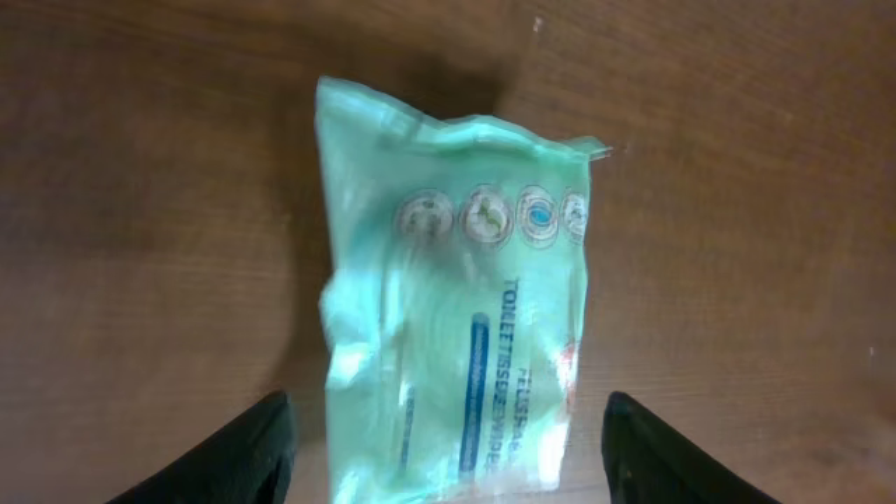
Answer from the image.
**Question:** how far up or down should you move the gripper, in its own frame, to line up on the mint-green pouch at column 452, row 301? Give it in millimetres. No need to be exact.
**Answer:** 12 mm up

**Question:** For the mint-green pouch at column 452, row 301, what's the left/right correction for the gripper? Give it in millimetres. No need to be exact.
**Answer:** 2 mm to the right

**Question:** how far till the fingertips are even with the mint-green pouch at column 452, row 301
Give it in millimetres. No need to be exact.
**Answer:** 27 mm

